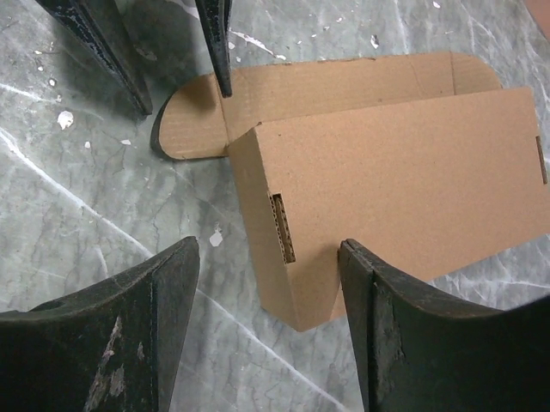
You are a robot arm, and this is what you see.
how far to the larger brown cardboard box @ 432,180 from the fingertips I estimate 3.5 inches.
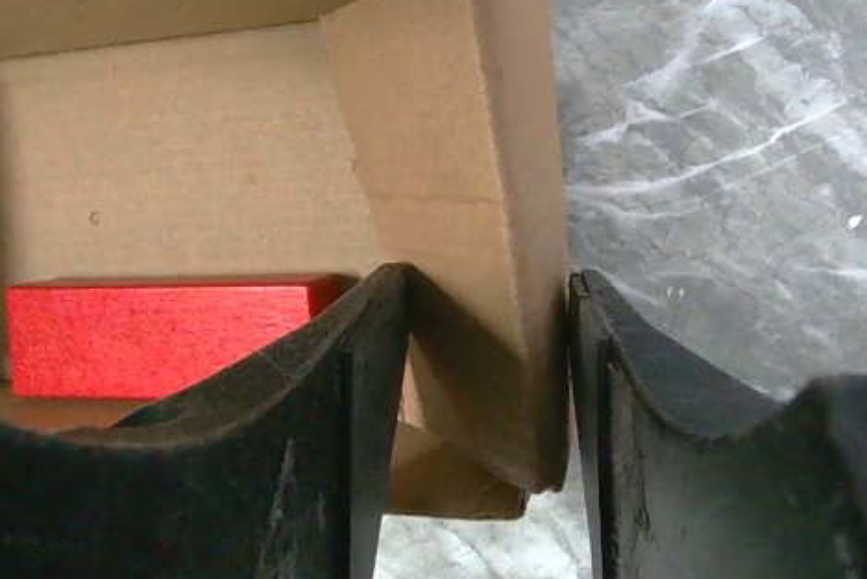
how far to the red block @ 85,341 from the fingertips I estimate 4.3 inches.
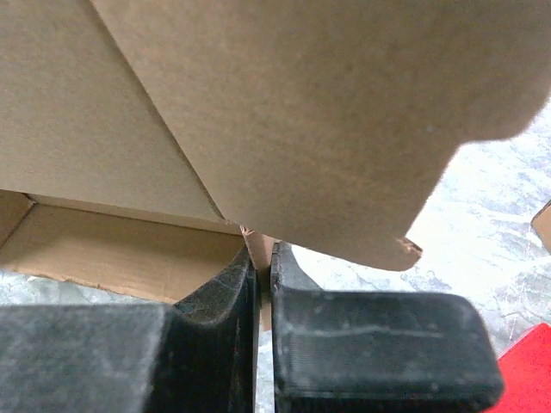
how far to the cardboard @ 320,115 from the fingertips I estimate 4.1 inches.
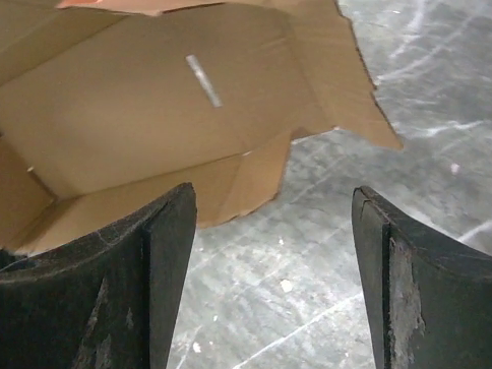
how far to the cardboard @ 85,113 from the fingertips I estimate 6.0 inches.
